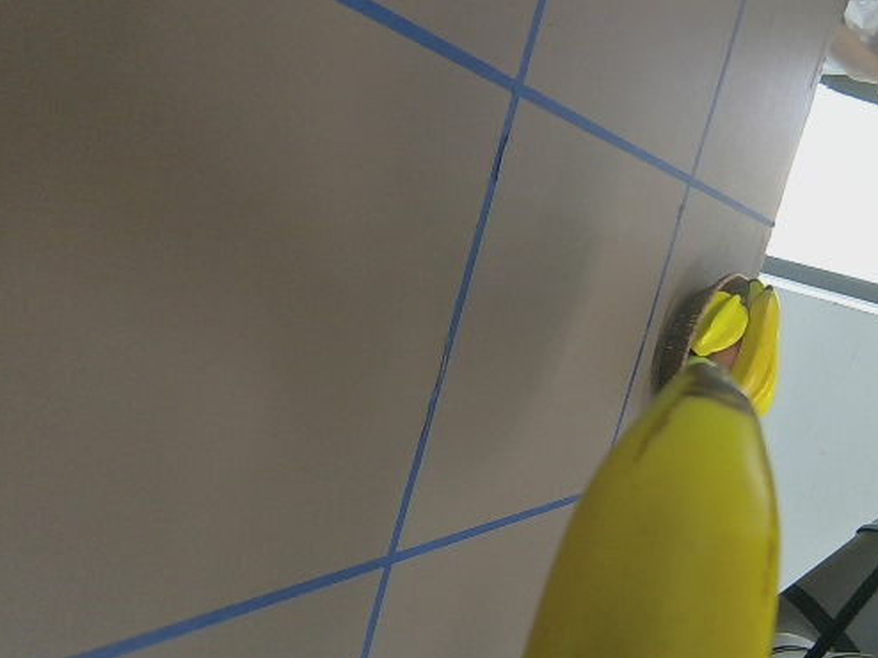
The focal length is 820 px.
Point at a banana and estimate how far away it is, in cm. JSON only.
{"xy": [649, 641], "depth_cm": 12.5}
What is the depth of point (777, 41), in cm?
108.5
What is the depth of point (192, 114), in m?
0.420
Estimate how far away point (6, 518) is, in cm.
39.9
